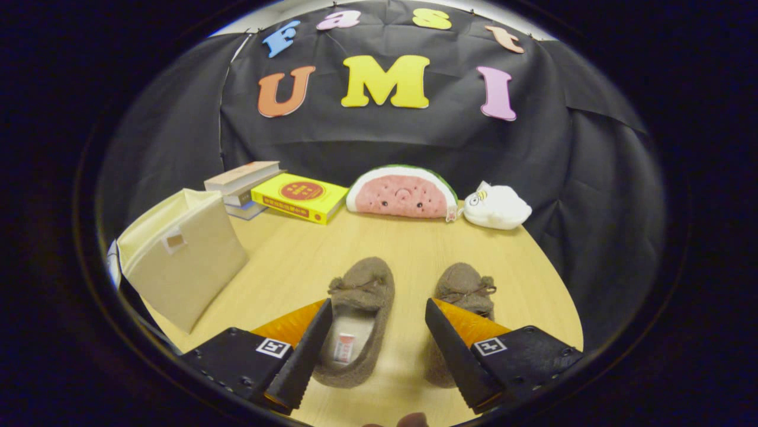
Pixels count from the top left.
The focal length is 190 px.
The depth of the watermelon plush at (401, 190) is 47.9 centimetres.
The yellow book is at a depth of 51.1 centimetres.
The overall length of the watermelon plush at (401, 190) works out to 28.4 centimetres.
